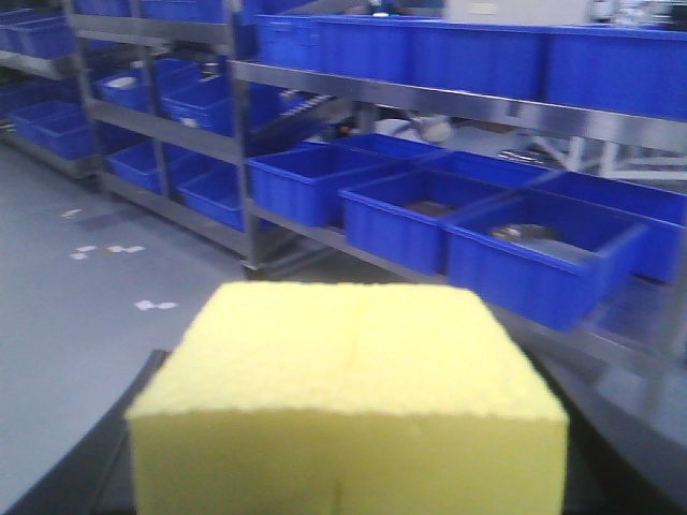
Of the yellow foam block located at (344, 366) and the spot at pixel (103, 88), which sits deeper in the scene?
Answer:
The spot at pixel (103, 88).
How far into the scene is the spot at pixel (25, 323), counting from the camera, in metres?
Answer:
1.850m.
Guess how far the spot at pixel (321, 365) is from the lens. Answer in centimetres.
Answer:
8.2cm.
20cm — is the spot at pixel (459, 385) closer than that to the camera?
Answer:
Yes.
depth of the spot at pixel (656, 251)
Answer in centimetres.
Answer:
139.8cm.
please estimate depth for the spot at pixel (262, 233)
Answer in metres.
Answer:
2.103m.
